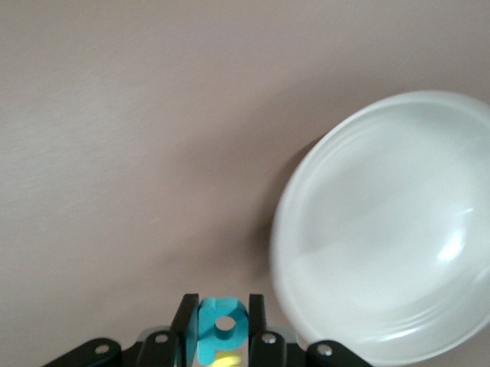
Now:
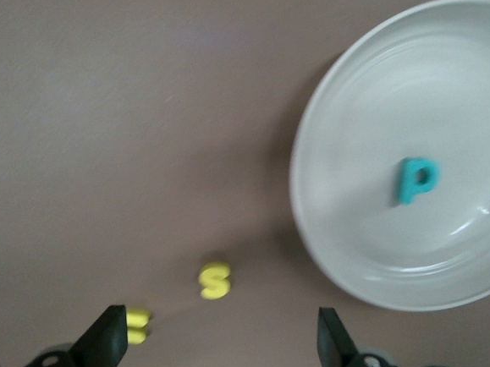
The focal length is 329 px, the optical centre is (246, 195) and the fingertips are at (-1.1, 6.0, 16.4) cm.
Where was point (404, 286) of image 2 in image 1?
[396, 340]
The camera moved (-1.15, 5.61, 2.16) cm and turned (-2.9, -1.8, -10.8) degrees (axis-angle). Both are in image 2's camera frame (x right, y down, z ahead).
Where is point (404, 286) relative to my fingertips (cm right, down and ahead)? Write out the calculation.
In image 1: (396, 340)
Lens distortion: small
With the camera's turn undone = (396, 340) rotated by (2.9, 1.8, 10.8) degrees = (377, 348)
Parallax in y = 348 - 286 = 62 px
Pixels from centre = 348 - 195 = 153 px
Depth = (focal length * move down - pixels from centre * move ahead) / parallax = (329 * 5.61 - 153 * 2.16) / 62 = (1845.69 - 330.48) / 62 = 1515.21 / 62 = 24.4 cm
Right of the camera = (x - centre x) * depth / focal length = (404 - 246) * 24.4 / 329 = 11.7 cm
Down from the camera = (y - centre y) * depth / focal length = (286 - 195) * 24.4 / 329 = 6.7 cm
From the fingertips = (right, down, depth) - fingertips = (11.7, 6.7, 24.4) - (-1.1, 6.0, 16.4) = (12.8, 0.7, 8.0) cm
Is that point where the fingertips would close? no
